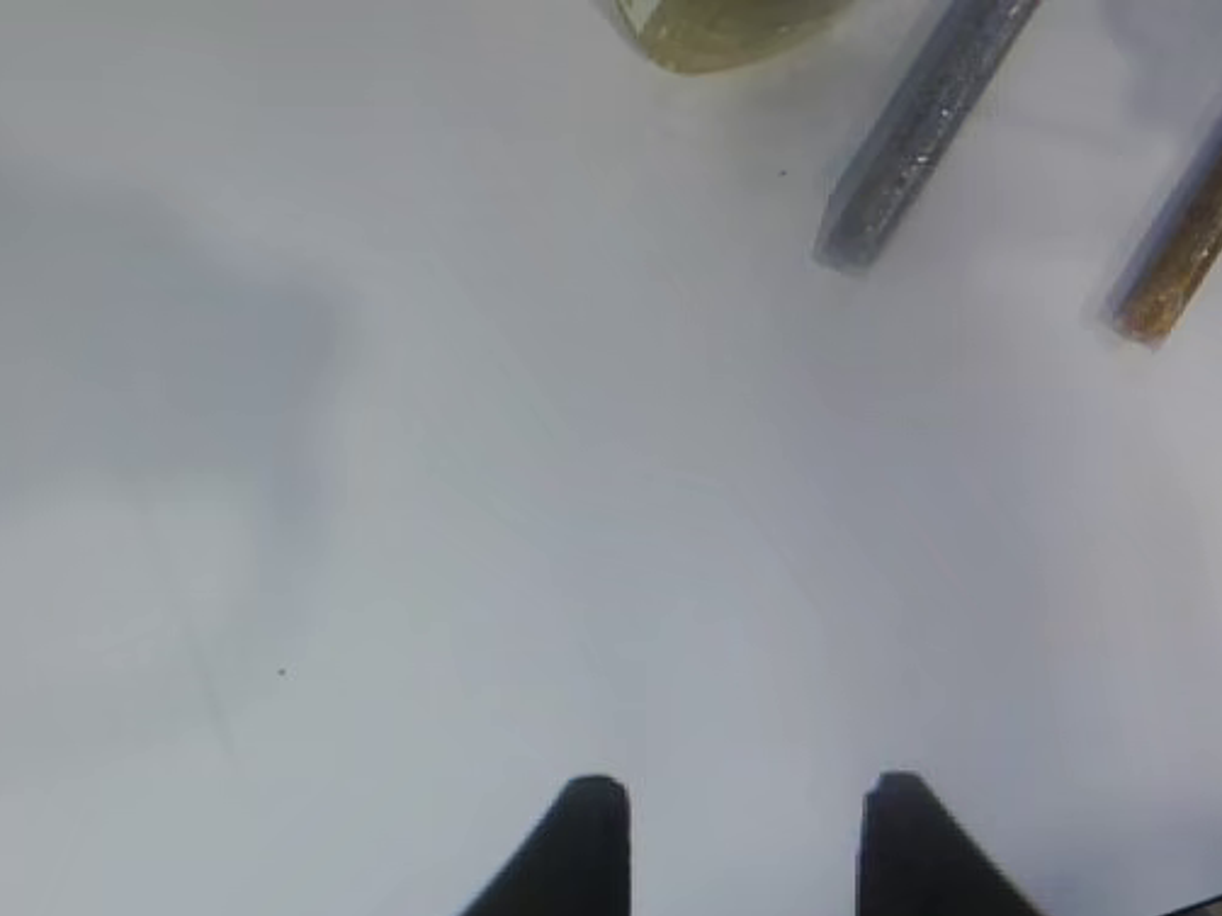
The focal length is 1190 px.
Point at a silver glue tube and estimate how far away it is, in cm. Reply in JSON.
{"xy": [943, 86], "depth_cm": 30.7}
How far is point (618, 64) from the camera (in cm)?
29.3
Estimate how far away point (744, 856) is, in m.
0.320
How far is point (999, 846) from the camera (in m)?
0.339
